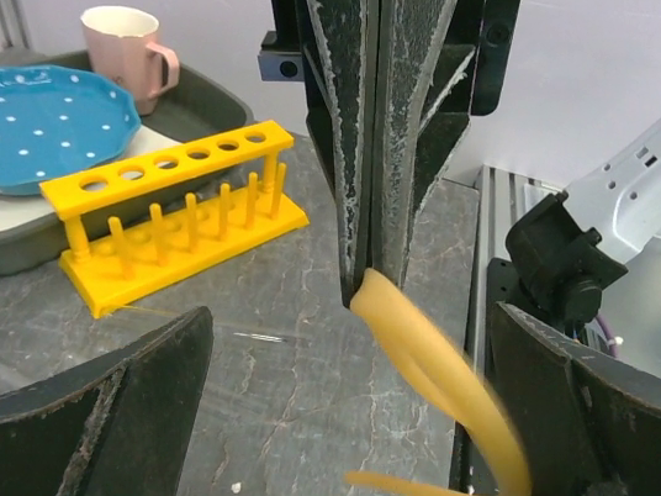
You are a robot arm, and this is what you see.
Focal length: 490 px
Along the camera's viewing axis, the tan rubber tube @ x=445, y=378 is 8.5 cm out.
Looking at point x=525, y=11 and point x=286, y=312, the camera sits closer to point x=286, y=312.
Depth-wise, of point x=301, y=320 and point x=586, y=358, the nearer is point x=586, y=358.
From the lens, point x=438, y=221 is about 59.3 cm away.
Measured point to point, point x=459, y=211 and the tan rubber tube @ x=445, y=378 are 55.4 cm apart.
